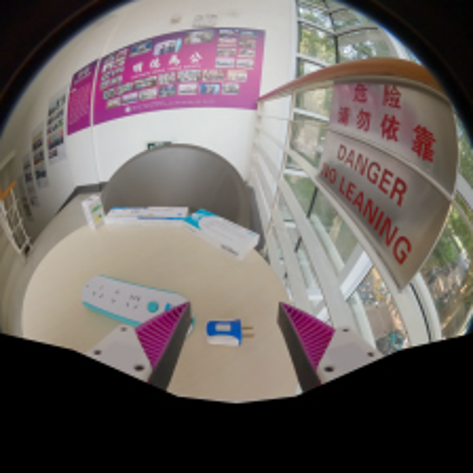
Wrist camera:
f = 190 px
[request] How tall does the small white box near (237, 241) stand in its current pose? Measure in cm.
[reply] 2.9 centimeters.
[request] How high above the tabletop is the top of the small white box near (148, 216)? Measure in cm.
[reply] 2.1 centimeters.
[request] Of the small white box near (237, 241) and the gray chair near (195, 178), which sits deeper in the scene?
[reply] The gray chair.
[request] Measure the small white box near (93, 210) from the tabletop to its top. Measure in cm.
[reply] 7.3 centimeters.
